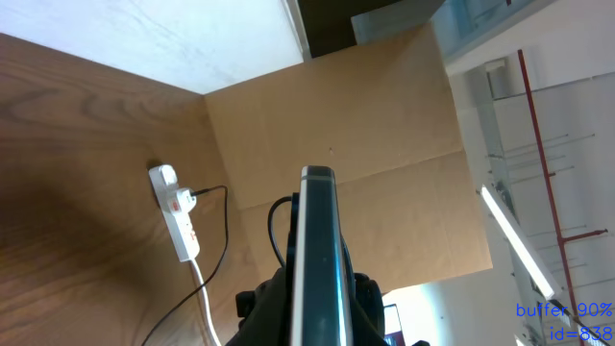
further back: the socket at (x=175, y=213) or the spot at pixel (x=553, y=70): spot at pixel (x=553, y=70)
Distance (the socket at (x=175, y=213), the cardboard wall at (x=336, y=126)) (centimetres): 57
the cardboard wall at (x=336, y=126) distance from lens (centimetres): 100
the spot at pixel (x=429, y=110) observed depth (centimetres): 96
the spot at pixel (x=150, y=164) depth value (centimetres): 65
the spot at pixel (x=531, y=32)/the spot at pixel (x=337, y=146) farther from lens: spot at pixel (x=531, y=32)
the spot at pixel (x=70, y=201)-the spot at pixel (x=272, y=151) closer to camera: spot at pixel (x=70, y=201)
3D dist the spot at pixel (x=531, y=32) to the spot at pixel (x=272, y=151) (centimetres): 204
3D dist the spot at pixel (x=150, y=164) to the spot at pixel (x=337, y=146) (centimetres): 56
